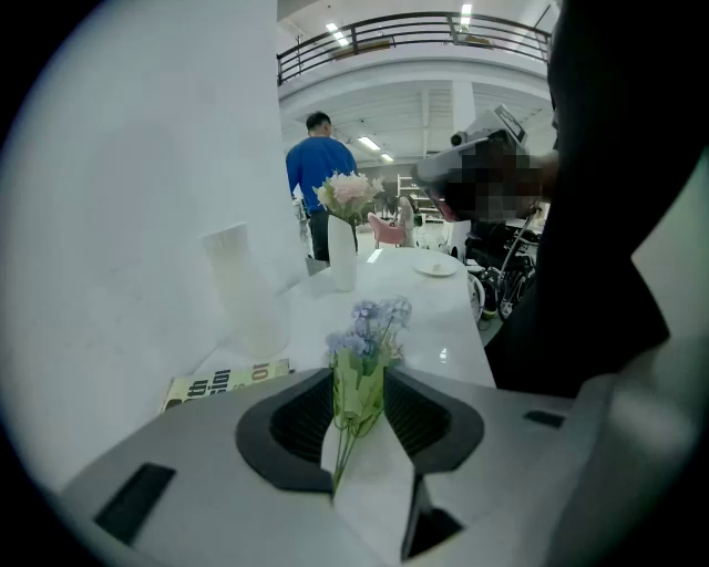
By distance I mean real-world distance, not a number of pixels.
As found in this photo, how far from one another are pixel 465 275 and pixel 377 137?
4.655 meters

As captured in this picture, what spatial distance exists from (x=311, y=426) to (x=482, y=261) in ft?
5.492

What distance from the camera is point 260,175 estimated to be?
369 mm

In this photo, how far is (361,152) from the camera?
3.977 metres

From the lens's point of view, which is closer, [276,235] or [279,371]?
[279,371]

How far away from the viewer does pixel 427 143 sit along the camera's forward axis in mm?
3428

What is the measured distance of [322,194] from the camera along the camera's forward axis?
350mm

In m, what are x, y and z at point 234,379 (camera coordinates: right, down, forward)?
(-0.191, 0.151, 0.210)

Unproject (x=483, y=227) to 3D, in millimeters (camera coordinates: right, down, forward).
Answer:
(1169, -520, 1246)

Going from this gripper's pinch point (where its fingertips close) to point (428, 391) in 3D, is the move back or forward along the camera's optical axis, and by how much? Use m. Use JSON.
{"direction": "back", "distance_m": 0.039}

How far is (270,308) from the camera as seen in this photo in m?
0.282

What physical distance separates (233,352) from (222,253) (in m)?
0.231

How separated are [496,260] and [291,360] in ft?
5.045

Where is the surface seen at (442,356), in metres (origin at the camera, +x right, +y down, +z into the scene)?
(0.153, 0.125, 0.258)

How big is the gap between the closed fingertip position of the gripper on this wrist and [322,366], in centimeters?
19.3

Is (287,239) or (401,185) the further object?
(401,185)

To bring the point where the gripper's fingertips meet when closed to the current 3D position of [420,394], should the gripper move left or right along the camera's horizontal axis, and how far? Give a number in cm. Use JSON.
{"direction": "right", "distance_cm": 2.5}

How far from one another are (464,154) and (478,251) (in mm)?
1566

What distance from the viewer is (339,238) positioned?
15.78 inches

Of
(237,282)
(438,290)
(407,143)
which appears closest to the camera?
(237,282)

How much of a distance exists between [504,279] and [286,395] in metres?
1.479

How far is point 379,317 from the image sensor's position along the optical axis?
22.0cm

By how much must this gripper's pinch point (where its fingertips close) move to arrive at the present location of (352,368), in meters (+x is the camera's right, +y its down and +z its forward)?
(-0.010, 0.041, 0.066)

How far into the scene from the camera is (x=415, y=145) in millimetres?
3652

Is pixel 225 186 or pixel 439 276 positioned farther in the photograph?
pixel 439 276

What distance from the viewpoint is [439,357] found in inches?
10.09

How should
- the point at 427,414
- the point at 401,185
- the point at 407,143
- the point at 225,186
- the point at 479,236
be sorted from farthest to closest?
the point at 401,185 > the point at 407,143 > the point at 479,236 > the point at 225,186 > the point at 427,414
